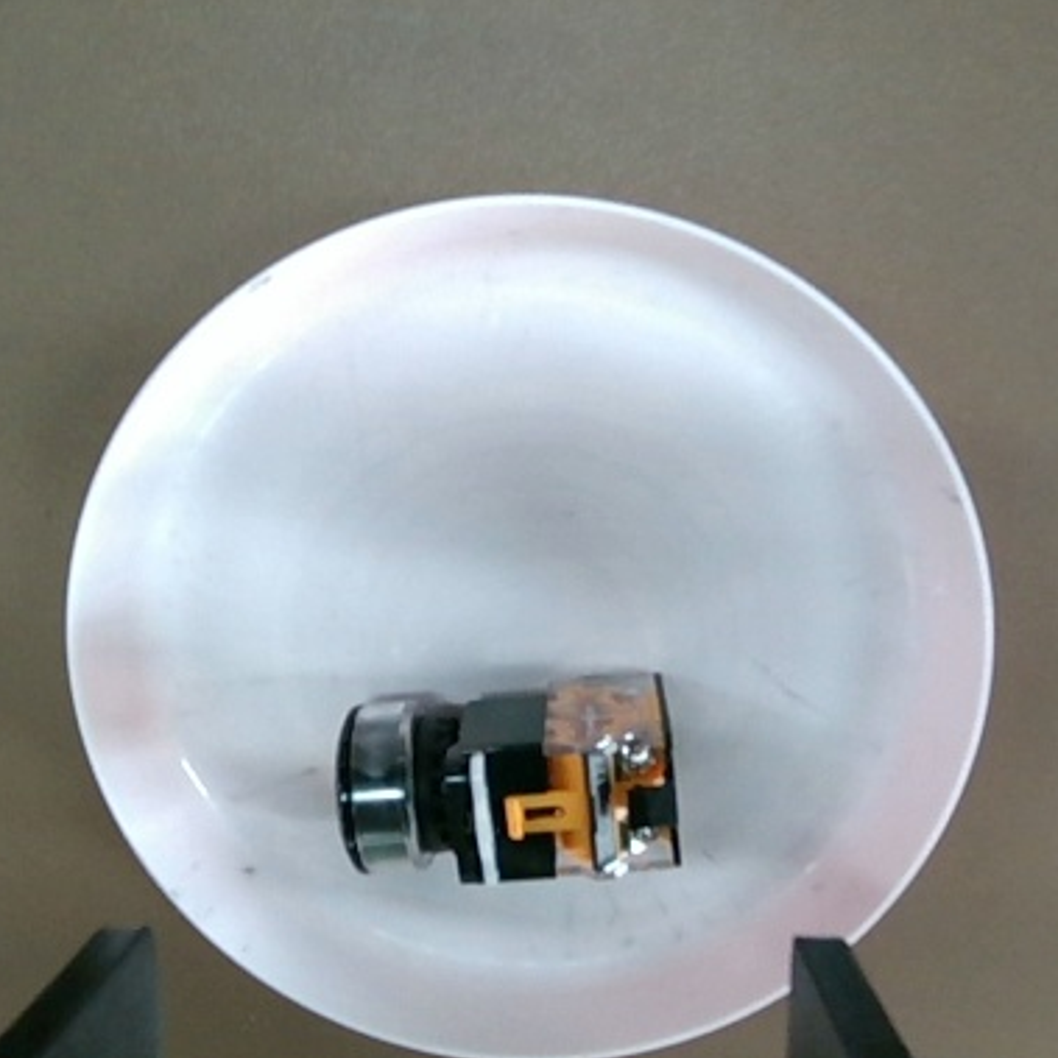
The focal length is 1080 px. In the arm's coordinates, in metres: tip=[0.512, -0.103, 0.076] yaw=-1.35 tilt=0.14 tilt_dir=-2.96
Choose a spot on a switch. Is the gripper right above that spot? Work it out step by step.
Switch: pixel (515, 788)
Going straight down, the gripper lands at: (495, 825)
Gap right in the image ≈ 0.003 m
Gap up in the image ≈ 0.006 m
Image right, in the arm's axes = (cos(yaw), sin(yaw)) = (cos(-1.35), sin(-1.35)) = (0.219, -0.976)
Image up, in the arm's axes = (-sin(yaw), cos(yaw)) = (0.976, 0.219)
Move = gap right · image right + gap up · image up = 0.003 · (0.219, -0.976) + 0.006 · (0.976, 0.219) = (0.007, -0.002) m
New position = tip + move = (0.512, -0.103) + (0.007, -0.002) = (0.519, -0.105) m
Length of the move = √(0.007² + (-0.002)²) = 0.007 m
Lined up (within 0.02 m)? 0.007 < 0.02, so yes
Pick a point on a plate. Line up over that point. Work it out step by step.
Plate: pixel (523, 428)
Going straight down, the gripper lands at: (495, 825)
Gap right in the image ≈ 0.006 m
Gap up in the image ≈ 0.070 m
Image right, in the arm's axes = (cos(yaw), sin(yaw)) = (cos(-1.35), sin(-1.35)) = (0.219, -0.976)
Image up, in the arm's axes = (-sin(yaw), cos(yaw)) = (0.976, 0.219)
Move = gap right · image right + gap up · image up = 0.006 · (0.219, -0.976) + 0.070 · (0.976, 0.219) = (0.070, 0.009) m
New position = tip + move = (0.512, -0.103) + (0.070, 0.009) = (0.582, -0.094) m
Length of the move = √(0.070² + 0.009²) = 0.071 m
Lined up to begin with (within 0.02 m)? 0.071 ≥ 0.02, so no
